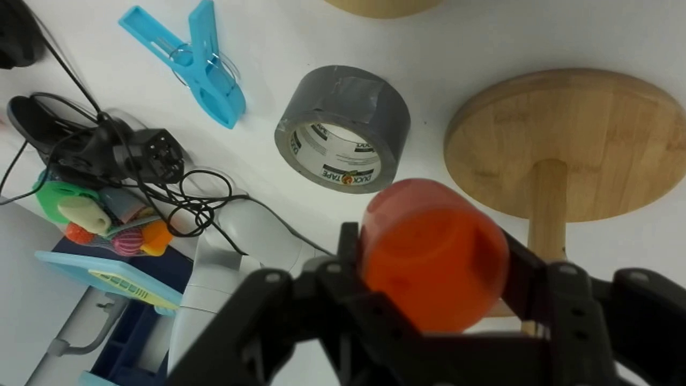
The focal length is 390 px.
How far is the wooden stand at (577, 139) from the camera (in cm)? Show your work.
True span ≈ 14.9 cm
Edge pixels: (482, 202), (657, 88)
Apparent span = sqrt((657 - 482)^2 + (202 - 88)^2) = 209 px
Distance = focal length * true span / apparent span = 390 * 14.9 / 209 = 27.8 cm
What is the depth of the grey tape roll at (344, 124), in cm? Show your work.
True span ≈ 9.1 cm
Edge pixels: (288, 106), (402, 151)
Apparent span = sqrt((402 - 288)^2 + (151 - 106)^2) = 123 px
Distance = focal length * true span / apparent span = 390 * 9.1 / 123 = 28.9 cm
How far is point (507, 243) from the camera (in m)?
0.143
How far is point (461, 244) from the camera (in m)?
0.166
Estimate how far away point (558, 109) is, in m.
0.245
